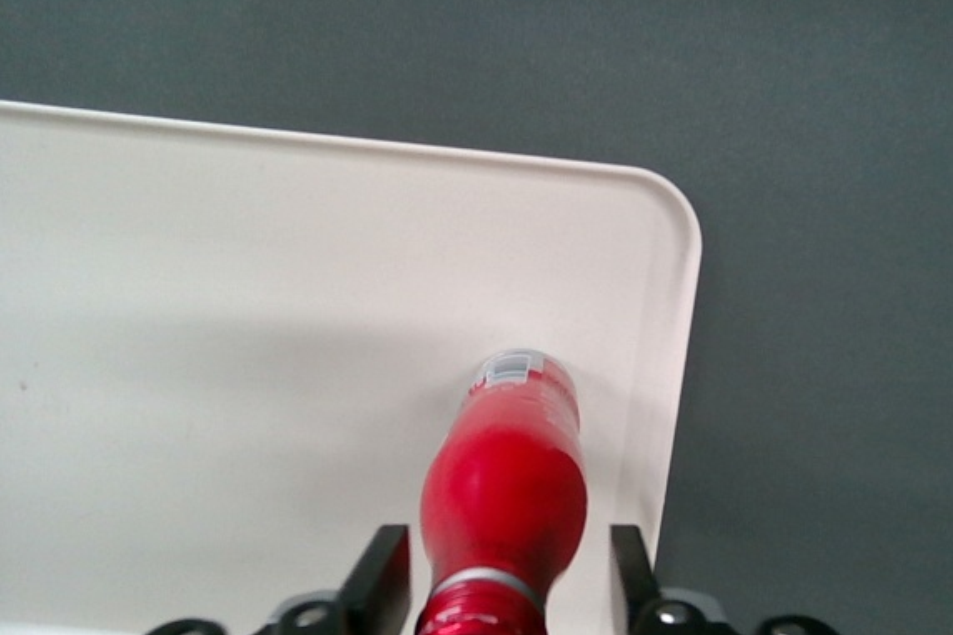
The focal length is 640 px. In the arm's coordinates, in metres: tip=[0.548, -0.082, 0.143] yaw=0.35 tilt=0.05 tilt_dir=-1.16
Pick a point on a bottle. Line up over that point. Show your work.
Bottle: at (503, 500)
Where the gripper would land: (500, 556)
Gap right in the image ≈ 0.002 m
Gap up in the image ≈ 0.014 m
Image right, in the arm's axes = (cos(yaw), sin(yaw)) = (cos(0.35), sin(0.35)) = (0.939, 0.343)
Image up, in the arm's axes = (-sin(yaw), cos(yaw)) = (-0.343, 0.939)
Move = gap right × image right + gap up × image up = 0.002 × (0.939, 0.343) + 0.014 × (-0.343, 0.939) = (-0.003, 0.014) m
New position = tip + move = (0.548, -0.082) + (-0.003, 0.014) = (0.545, -0.068) m
Distance to move = √((-0.003)² + 0.014²) = 0.014 m
Lined up before moving (within 0.02 m)? 0.014 < 0.02, so yes
